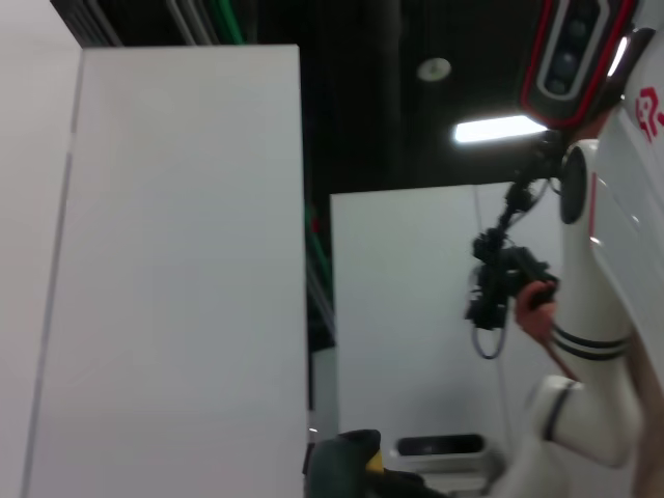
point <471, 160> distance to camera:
161.9 in
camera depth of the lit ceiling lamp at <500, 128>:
149.4 in
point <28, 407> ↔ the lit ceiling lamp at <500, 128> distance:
133.4 in
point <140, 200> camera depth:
39.9 in
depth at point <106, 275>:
37.9 in
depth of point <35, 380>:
35.6 in
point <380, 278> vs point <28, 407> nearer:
Point <28, 407>
